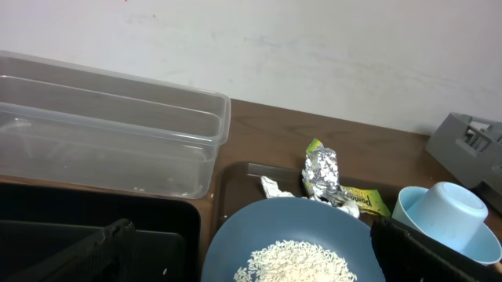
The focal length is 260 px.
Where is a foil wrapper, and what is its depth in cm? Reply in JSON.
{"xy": [319, 173], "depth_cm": 36.5}
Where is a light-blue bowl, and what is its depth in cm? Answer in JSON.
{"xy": [481, 250], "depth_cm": 30.6}
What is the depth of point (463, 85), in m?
0.64
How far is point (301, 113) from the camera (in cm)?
64.2
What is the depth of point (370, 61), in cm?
59.0
